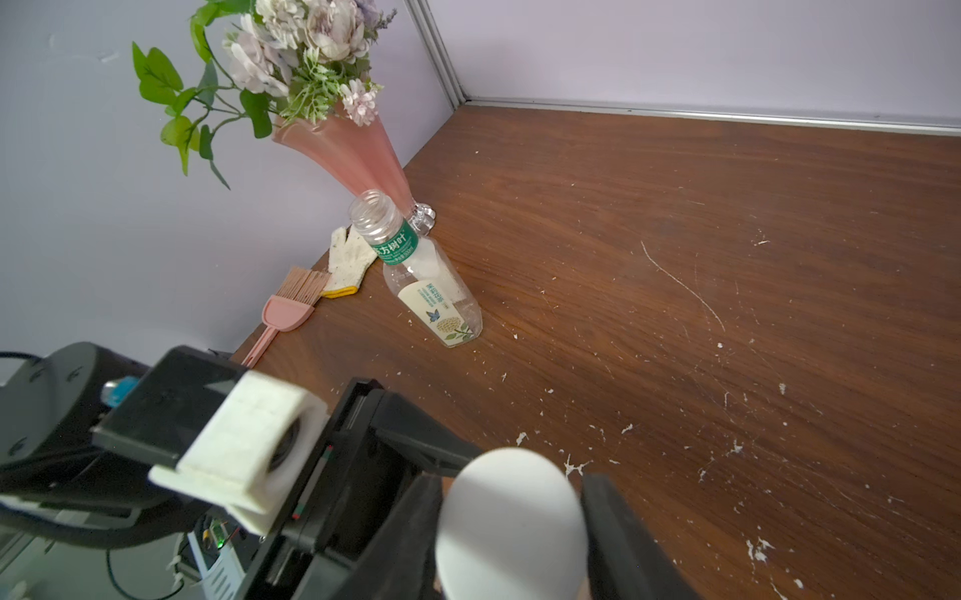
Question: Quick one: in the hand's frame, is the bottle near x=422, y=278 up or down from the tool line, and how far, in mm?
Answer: 44 mm down

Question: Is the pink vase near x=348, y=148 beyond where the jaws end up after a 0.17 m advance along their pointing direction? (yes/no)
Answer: yes

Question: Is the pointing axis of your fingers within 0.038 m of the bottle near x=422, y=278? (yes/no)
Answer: no

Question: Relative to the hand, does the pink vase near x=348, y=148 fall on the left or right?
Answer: left

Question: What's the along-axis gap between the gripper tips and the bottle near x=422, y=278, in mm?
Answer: 253 mm

